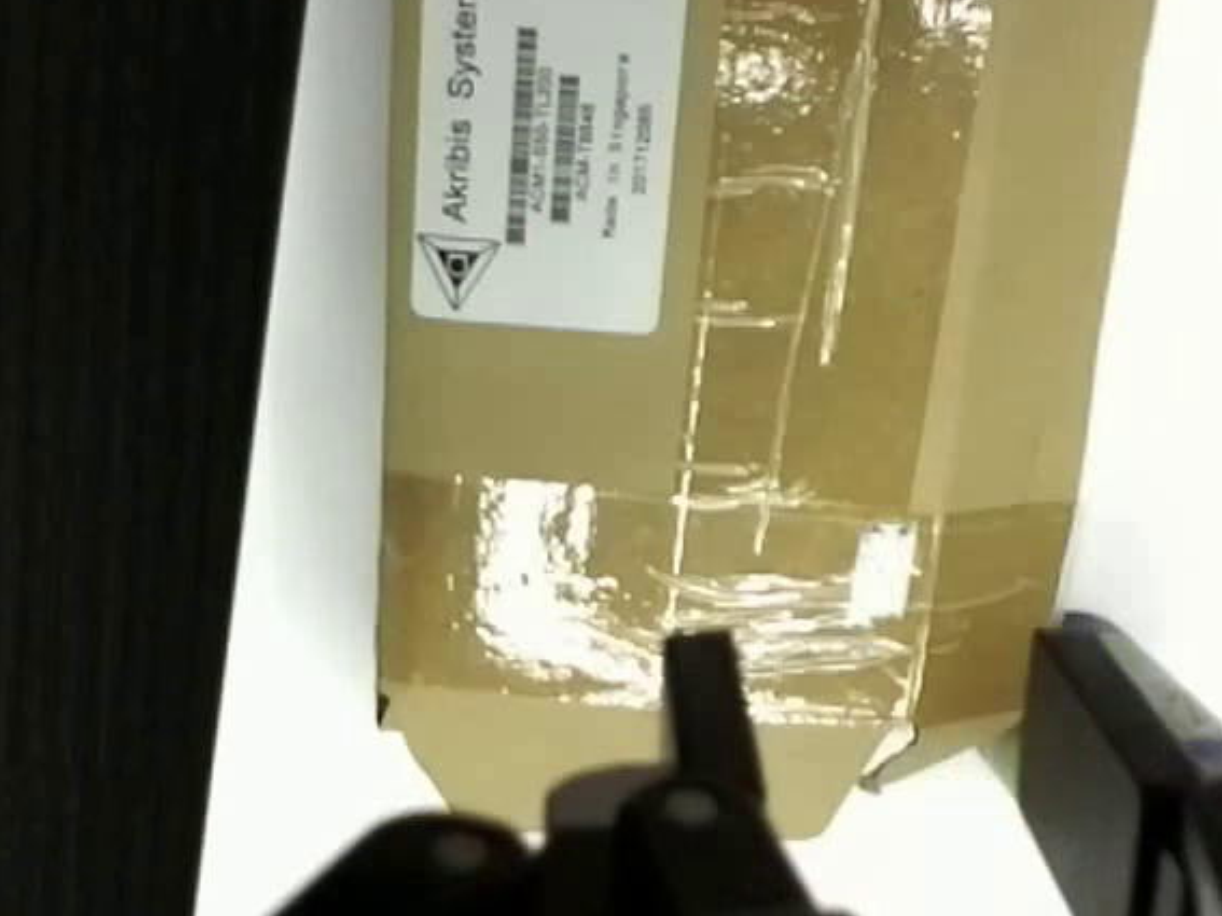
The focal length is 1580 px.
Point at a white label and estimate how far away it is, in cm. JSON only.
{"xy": [554, 3], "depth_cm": 30.3}
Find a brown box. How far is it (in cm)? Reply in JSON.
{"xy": [738, 429], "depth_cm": 34.6}
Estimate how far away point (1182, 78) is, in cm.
38.4
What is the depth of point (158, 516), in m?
1.199
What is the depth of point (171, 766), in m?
1.272
